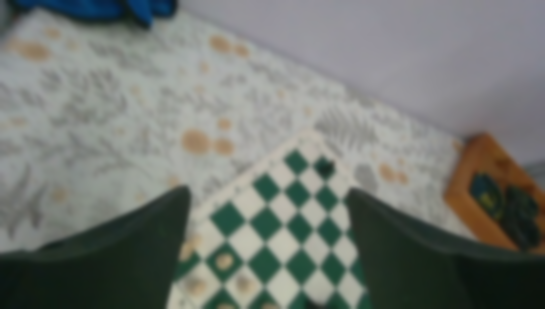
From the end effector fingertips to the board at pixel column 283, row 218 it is 0.25 m.
